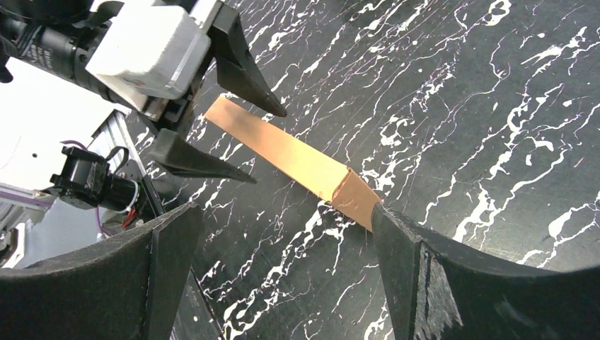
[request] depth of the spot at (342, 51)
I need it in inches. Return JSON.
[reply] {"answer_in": 18.4}
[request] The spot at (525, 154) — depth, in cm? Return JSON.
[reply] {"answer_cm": 29.6}
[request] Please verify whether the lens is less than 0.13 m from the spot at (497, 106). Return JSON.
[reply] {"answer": false}
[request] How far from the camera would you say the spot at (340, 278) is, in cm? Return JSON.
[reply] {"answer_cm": 33.7}
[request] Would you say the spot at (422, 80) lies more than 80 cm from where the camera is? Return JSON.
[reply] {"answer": false}
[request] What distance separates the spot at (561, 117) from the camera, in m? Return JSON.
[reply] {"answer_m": 0.293}
